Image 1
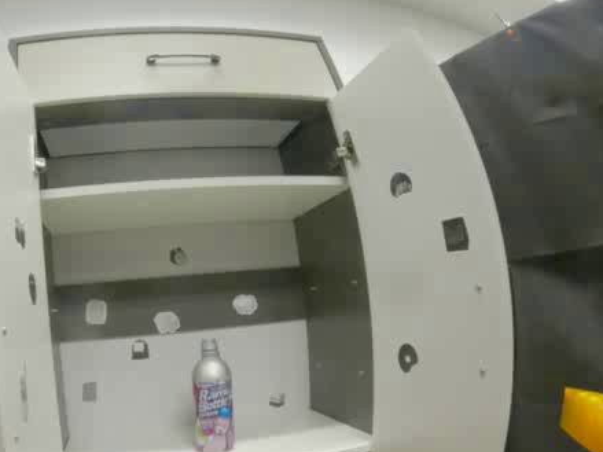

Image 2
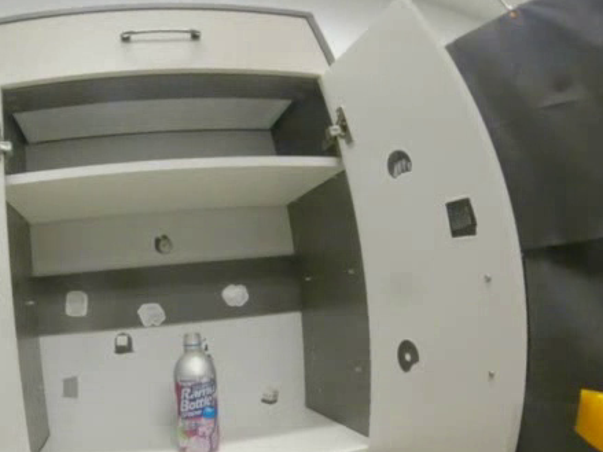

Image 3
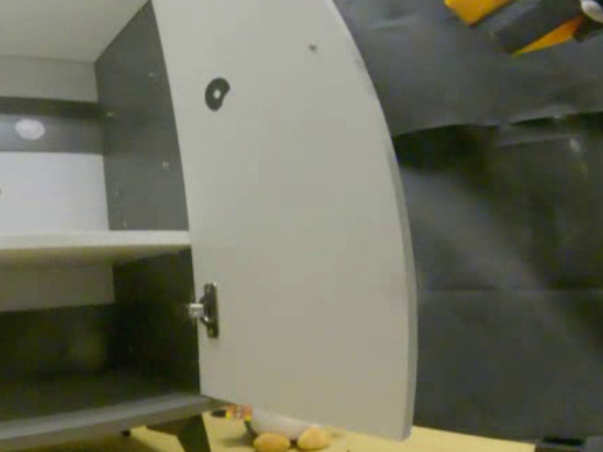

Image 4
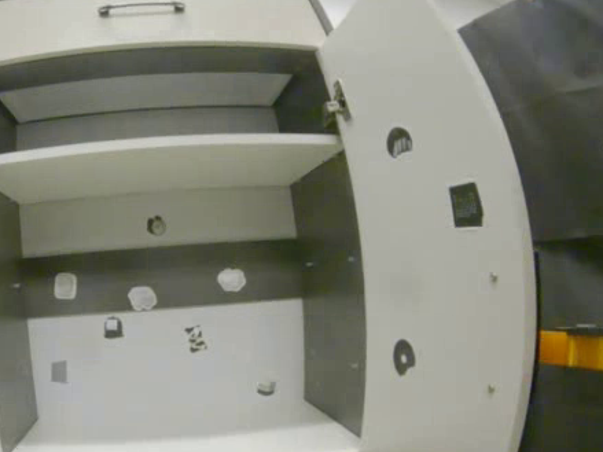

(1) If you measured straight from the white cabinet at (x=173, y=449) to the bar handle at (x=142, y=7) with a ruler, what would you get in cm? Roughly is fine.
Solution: ~69 cm
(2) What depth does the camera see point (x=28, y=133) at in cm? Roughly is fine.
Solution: ~66 cm
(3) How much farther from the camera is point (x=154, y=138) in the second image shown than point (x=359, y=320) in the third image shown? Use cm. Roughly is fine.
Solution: 48 cm
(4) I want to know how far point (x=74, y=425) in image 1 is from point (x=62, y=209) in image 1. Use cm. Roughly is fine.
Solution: ~46 cm
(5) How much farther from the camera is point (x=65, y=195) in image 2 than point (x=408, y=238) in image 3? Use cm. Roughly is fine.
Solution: 26 cm
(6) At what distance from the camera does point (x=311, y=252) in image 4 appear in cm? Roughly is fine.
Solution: ~73 cm
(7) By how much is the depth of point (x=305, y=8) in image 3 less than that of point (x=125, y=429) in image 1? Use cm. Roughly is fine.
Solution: 32 cm
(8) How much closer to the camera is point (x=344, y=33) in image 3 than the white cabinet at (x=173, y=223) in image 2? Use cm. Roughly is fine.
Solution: 44 cm
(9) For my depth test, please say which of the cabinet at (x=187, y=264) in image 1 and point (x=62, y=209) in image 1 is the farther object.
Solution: the cabinet at (x=187, y=264) in image 1
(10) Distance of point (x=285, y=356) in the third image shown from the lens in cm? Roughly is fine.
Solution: ~36 cm
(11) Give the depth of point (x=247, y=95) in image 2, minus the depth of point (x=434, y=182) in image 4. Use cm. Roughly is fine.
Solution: 28 cm
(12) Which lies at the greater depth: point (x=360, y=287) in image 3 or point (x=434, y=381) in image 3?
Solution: point (x=434, y=381) in image 3
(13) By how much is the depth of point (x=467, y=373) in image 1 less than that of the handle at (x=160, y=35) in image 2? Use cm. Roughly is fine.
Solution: 12 cm
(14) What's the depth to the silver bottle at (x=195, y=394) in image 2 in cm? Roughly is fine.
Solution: ~55 cm
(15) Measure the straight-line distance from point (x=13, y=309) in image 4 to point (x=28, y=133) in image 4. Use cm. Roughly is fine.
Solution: ~37 cm
